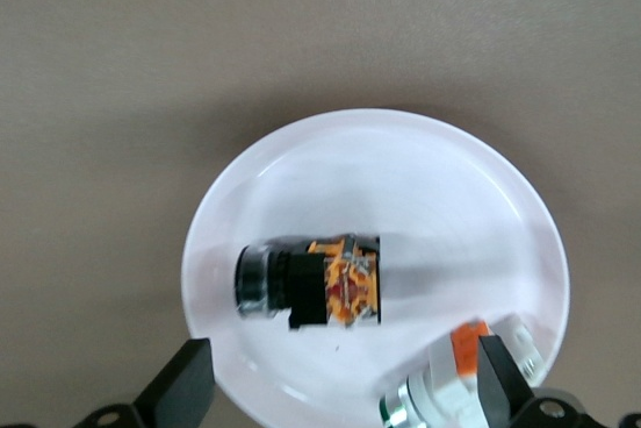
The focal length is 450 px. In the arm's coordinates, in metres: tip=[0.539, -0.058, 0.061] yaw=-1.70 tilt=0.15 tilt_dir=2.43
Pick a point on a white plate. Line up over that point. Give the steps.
White plate: at (473, 248)
Where the gripper would land: (356, 291)
Offset right in the image ≈ 0.055 m
Offset up in the image ≈ 0.012 m
Image right, in the arm's axes = (cos(yaw), sin(yaw)) = (cos(-1.70), sin(-1.70)) = (-0.129, -0.992)
Image up, in the arm's axes = (-sin(yaw), cos(yaw)) = (0.992, -0.129)
Move = offset right × image right + offset up × image up = 0.055 × (-0.129, -0.992) + 0.012 × (0.992, -0.129) = (0.005, -0.056) m
Target = tip + move = (0.539, -0.058) + (0.005, -0.056) = (0.544, -0.114) m
Length of the move = √(0.005² + (-0.056)²) = 0.056 m
Already lined up (within 0.02 m)? 0.056 ≥ 0.02, so no
